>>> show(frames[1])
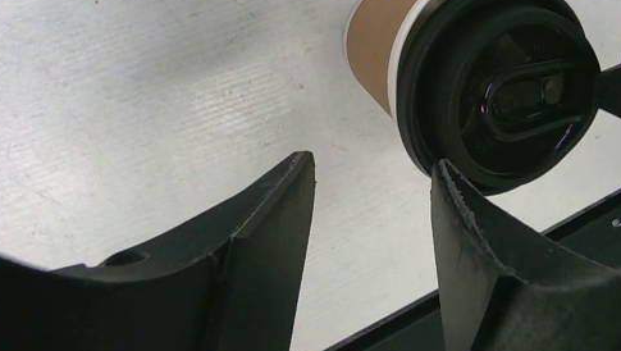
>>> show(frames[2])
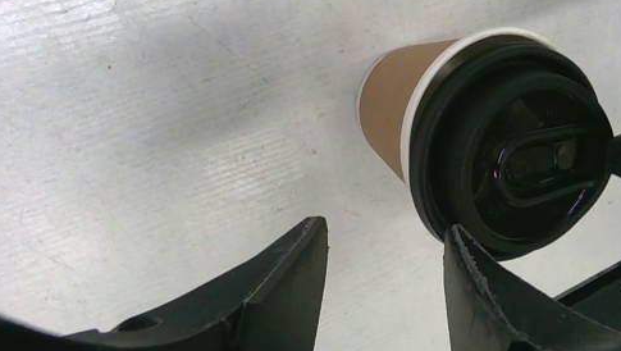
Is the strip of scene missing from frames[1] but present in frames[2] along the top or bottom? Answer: Top
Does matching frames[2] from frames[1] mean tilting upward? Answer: Yes
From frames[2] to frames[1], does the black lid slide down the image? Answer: No
